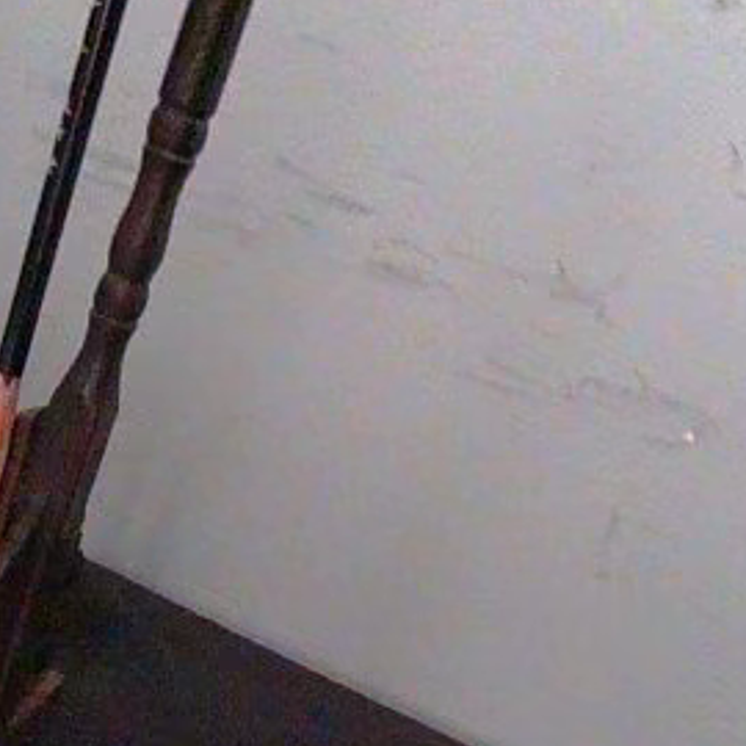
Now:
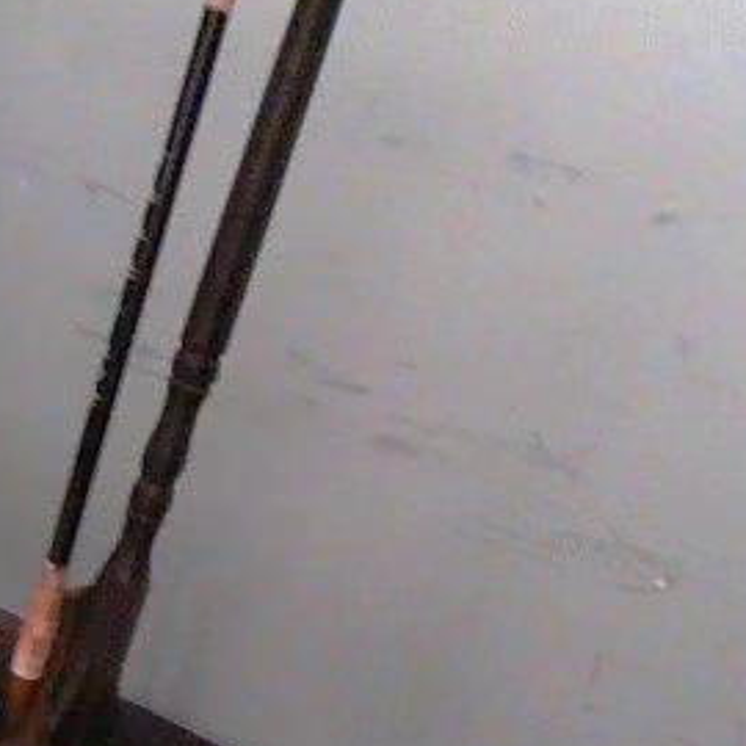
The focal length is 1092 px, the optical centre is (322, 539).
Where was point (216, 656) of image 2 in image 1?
[189, 511]
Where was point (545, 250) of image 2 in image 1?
[581, 41]
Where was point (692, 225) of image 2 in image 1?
out of view
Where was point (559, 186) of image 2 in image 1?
out of view
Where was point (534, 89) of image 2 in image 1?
out of view
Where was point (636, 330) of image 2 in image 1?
[682, 140]
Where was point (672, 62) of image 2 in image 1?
out of view
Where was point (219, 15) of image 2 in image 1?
out of view
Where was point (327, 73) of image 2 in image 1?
out of view
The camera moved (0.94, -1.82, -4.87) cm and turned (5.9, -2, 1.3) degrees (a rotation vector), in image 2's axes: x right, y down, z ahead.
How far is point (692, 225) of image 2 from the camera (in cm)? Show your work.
Match in image 1: out of view, so can't triangulate
Depth ≈ 40.2 cm
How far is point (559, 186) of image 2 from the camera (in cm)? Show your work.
Match in image 1: out of view, so can't triangulate
Depth ≈ 41.2 cm
